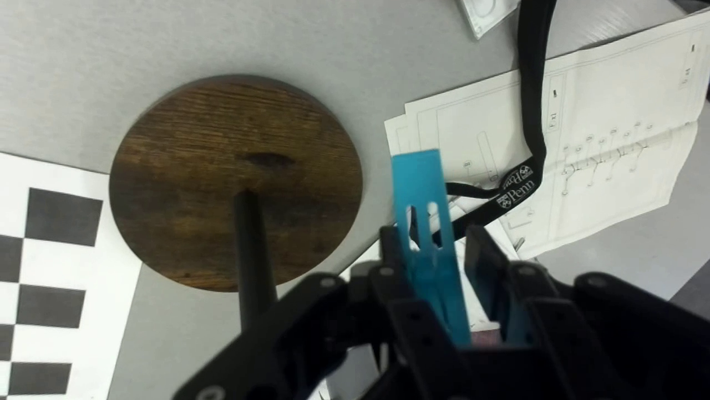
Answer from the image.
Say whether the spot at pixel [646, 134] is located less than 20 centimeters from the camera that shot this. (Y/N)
N.

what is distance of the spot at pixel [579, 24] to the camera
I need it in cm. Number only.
29.7

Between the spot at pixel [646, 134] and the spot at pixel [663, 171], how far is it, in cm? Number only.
6.5

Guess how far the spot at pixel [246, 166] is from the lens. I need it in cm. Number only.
26.3

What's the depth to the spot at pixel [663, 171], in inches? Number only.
16.1

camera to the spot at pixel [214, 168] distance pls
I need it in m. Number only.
0.257

